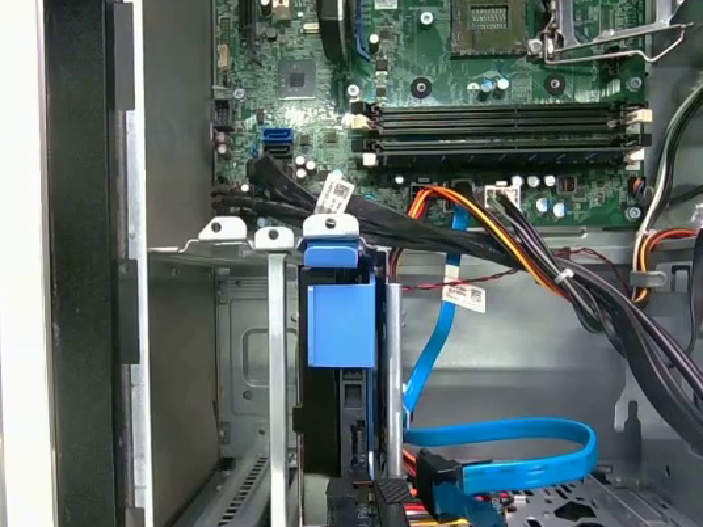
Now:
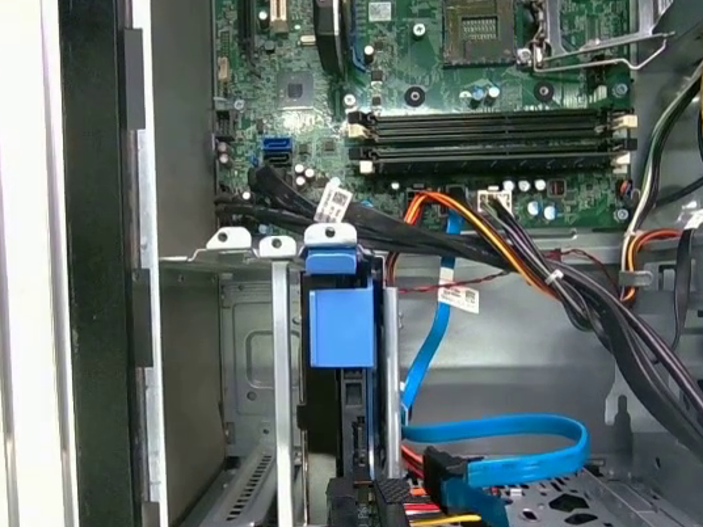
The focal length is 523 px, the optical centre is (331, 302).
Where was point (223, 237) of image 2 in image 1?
[217, 227]
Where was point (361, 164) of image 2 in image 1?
[364, 157]
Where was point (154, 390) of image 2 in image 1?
[140, 388]
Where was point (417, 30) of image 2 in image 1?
[424, 19]
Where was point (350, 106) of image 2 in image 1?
[354, 97]
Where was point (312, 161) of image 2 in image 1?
[314, 153]
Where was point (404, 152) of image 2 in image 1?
[409, 145]
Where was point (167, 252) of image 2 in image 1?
[156, 242]
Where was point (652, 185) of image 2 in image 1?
[666, 183]
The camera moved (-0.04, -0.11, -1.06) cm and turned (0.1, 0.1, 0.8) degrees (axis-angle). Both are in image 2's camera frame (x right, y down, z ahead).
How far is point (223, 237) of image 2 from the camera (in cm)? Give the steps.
Same point in image 1: (217, 227)
Lens distortion: small
Without the rotation = (217, 227) rotated by (-0.1, -0.1, -0.8) degrees = (215, 230)
Parallax in x = 215 − 223 = -8 px, too small to triangulate
Depth ≈ 17.5 cm
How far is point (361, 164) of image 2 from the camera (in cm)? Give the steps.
Same point in image 1: (364, 157)
Lens distortion: small
Without the rotation = (364, 157) rotated by (-0.1, -0.1, -0.8) degrees = (361, 158)
Parallax in y = 158 − 164 = -6 px, too small to triangulate
Depth ≈ 29.3 cm
